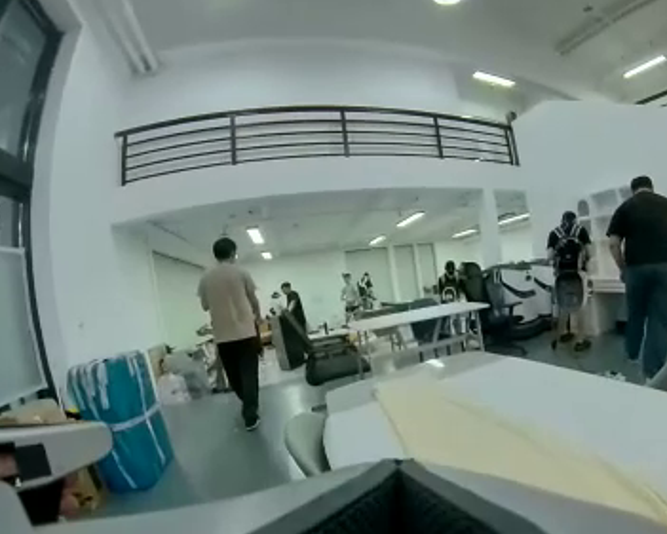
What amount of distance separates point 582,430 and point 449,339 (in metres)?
2.224

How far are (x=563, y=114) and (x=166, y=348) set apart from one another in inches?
289.31

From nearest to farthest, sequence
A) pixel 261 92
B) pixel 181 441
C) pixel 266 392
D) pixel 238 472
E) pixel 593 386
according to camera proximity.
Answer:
pixel 593 386
pixel 238 472
pixel 181 441
pixel 266 392
pixel 261 92

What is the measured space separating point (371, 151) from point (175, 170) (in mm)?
2823

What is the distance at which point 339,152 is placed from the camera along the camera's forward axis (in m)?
4.288

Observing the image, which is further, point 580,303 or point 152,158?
point 152,158

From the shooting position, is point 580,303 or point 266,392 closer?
point 580,303

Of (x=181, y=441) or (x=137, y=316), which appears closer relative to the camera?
(x=181, y=441)

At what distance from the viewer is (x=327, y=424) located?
2.294 ft

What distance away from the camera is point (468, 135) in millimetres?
4665

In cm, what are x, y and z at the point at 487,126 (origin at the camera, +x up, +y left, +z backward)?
(271.0, -268.2, -466.0)

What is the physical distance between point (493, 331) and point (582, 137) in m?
3.199

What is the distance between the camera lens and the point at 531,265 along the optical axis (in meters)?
3.533

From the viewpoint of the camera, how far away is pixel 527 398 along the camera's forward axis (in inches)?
21.91

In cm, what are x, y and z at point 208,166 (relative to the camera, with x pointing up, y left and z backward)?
(139.2, 173.2, -393.7)

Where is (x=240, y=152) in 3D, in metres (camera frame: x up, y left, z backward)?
(1.610, 1.332, -4.076)

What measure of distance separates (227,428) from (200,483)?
0.963 meters

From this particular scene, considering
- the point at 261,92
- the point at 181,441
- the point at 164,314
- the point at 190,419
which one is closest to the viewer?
the point at 181,441

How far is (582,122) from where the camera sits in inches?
121.04

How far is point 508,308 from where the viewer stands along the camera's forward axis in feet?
10.018

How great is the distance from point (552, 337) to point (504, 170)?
303.0 cm

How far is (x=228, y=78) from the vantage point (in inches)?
166.46

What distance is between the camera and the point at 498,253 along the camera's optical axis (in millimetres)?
4255
